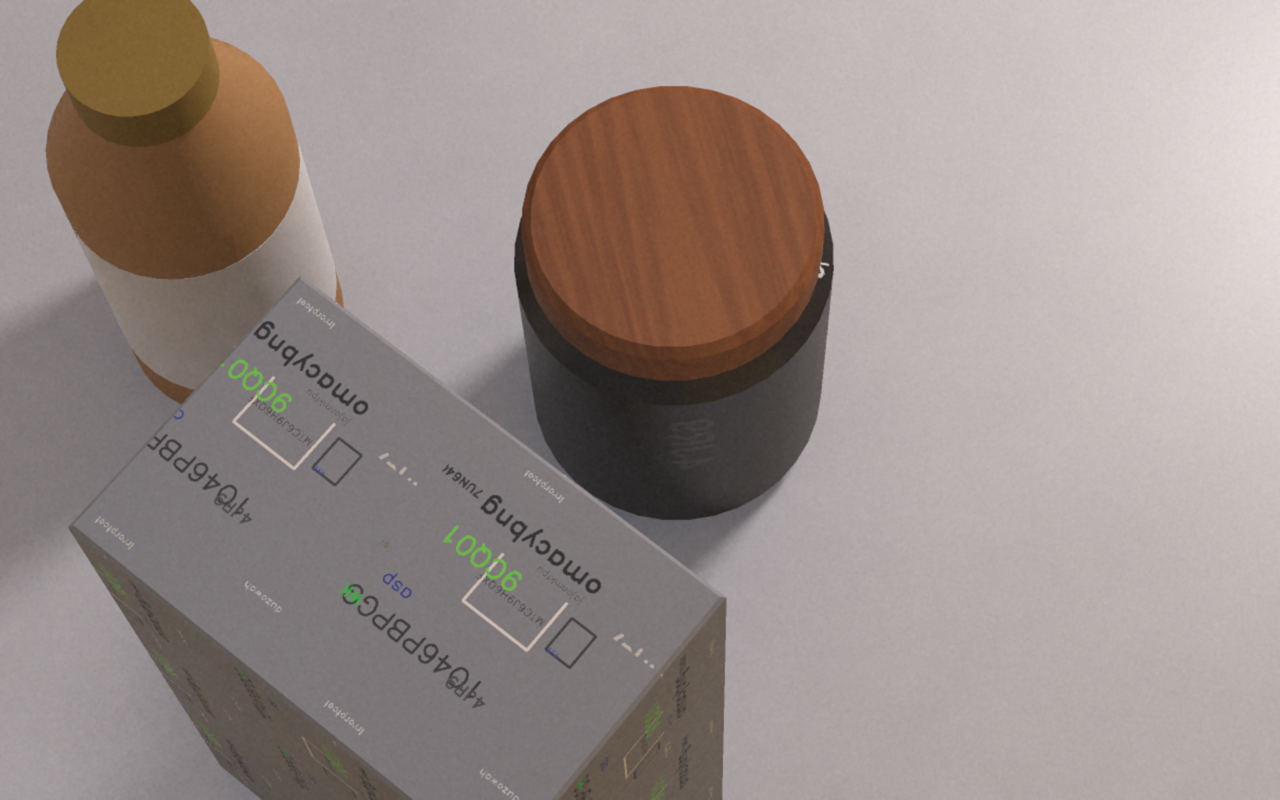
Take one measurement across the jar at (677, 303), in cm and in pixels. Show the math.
Actual span: about 6.5 cm
Opposite edges: (519, 303), (830, 303)
Apparent span = 830 - 519 = 311 px
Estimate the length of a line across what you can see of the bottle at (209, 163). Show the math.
Actual span: about 5.0 cm
Opposite edges: (73, 230), (291, 124)
Apparent span = sqrt((291 - 73)^2 + (230 - 124)^2) = 242 px
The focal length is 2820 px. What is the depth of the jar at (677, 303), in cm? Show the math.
Depth = focal length * actual span / apparent span = 2820 * 6.5 / 311 = 58.9 cm
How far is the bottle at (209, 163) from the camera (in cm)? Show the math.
Depth = focal length * actual span / apparent span = 2820 * 5.0 / 242 = 58.3 cm
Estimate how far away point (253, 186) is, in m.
0.577
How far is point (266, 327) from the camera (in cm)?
49.2
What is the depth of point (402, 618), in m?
0.471
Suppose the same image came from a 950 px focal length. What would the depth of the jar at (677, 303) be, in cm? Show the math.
Depth = focal length * actual span / apparent span = 950 * 6.5 / 311 = 19.9 cm
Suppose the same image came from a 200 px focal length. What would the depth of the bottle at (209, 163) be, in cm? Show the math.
Depth = focal length * actual span / apparent span = 200 * 5.0 / 242 = 4.1 cm
